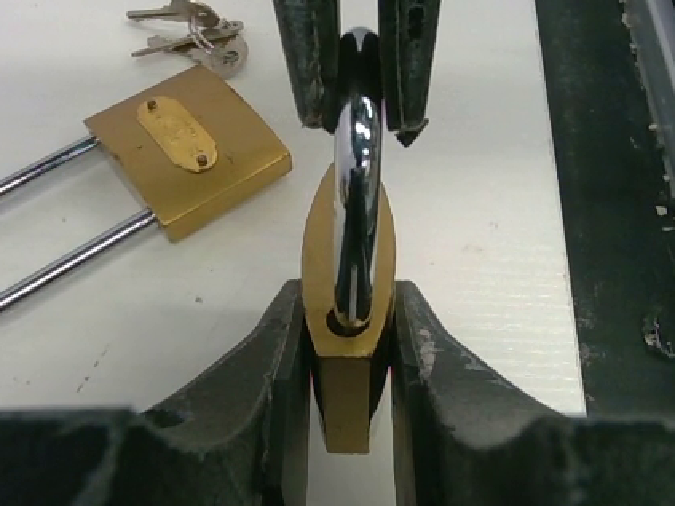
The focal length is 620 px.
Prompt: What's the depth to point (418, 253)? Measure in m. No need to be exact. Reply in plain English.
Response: The distance between the lens and point (418, 253) is 0.19 metres.

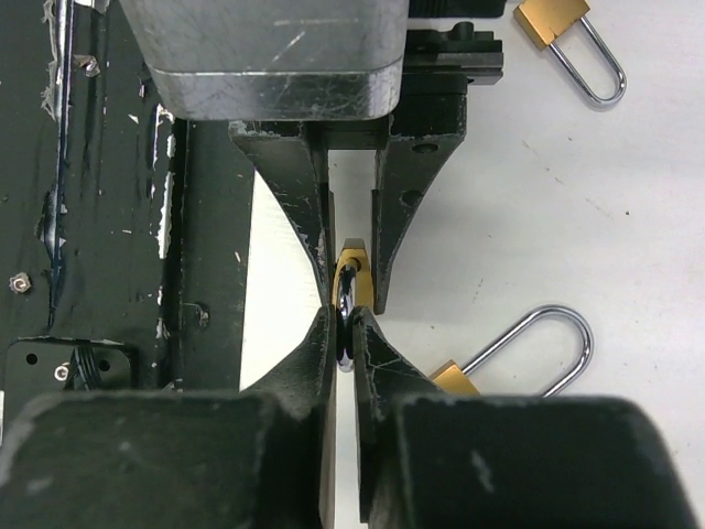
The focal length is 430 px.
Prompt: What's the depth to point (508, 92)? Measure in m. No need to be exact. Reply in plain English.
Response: The distance between the lens and point (508, 92) is 0.23 metres.

